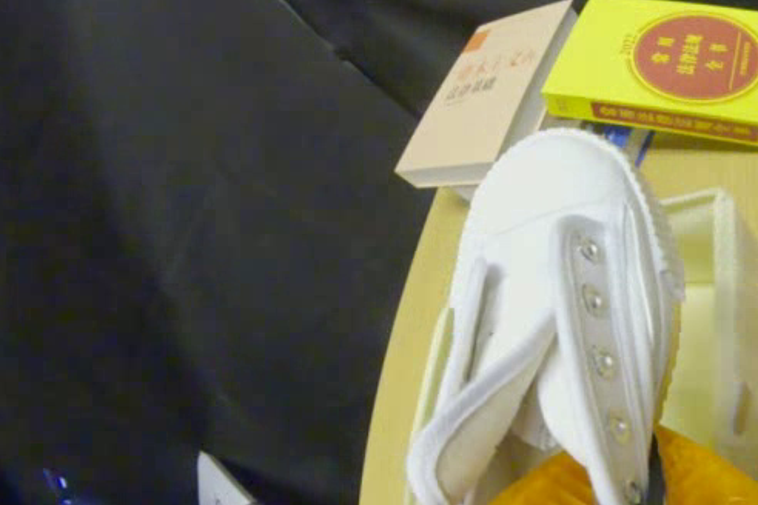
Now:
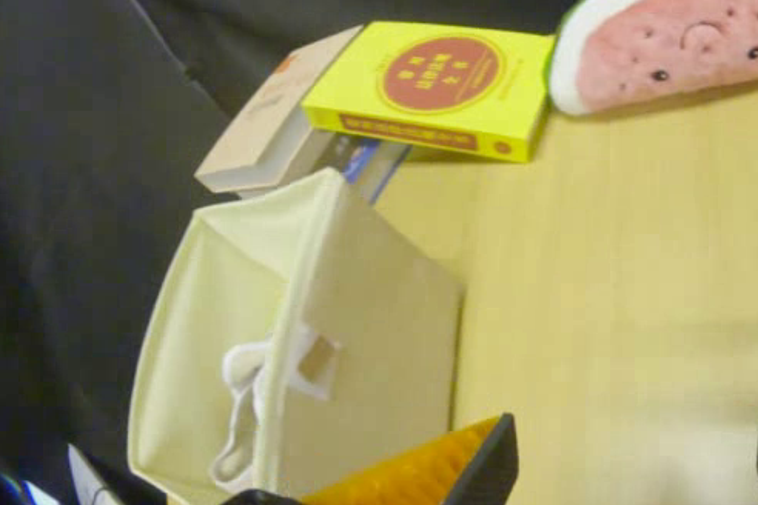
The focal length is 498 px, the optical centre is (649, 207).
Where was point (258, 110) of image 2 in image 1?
[461, 94]
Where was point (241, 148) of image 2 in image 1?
[470, 141]
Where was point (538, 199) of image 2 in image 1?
out of view
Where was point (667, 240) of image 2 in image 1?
out of view
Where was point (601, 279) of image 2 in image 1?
out of view
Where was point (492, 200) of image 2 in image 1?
out of view
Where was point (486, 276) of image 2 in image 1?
out of view
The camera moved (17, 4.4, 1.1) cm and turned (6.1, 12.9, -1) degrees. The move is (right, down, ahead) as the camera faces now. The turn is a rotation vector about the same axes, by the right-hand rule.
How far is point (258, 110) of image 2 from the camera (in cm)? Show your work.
Same point in image 1: (461, 94)
Lens distortion: too large to triangulate
Estimated depth ≈ 47.7 cm
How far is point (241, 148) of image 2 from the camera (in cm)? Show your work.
Same point in image 1: (470, 141)
Lens distortion: too large to triangulate
Estimated depth ≈ 42.1 cm
